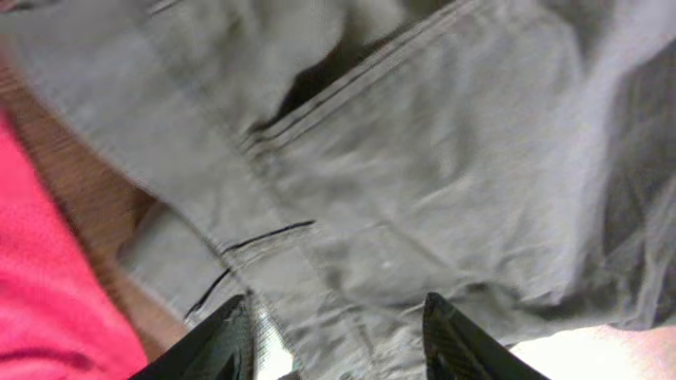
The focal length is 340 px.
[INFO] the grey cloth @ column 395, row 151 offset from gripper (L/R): right: 3.3 centimeters
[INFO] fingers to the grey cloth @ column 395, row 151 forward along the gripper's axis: 11.8 centimeters
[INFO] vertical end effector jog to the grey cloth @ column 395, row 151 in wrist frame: up: 0.5 centimeters
